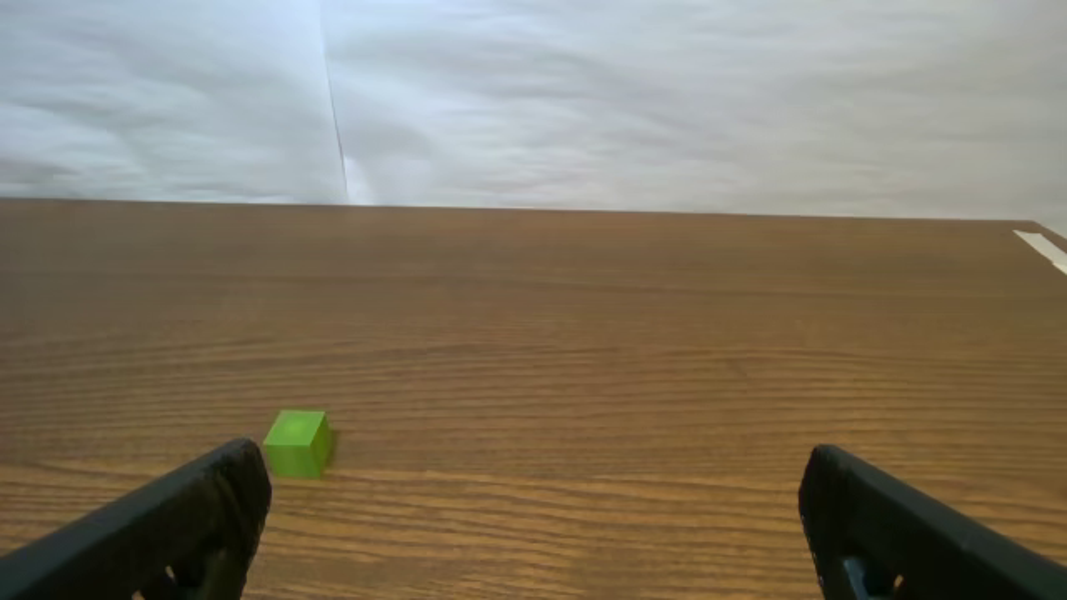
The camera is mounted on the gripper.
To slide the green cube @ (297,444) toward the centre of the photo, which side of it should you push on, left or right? left
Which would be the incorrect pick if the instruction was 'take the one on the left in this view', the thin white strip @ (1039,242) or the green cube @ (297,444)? the thin white strip
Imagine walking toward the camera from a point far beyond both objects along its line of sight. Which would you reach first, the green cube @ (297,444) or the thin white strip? the thin white strip
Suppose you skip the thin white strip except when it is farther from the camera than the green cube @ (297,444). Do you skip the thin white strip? no
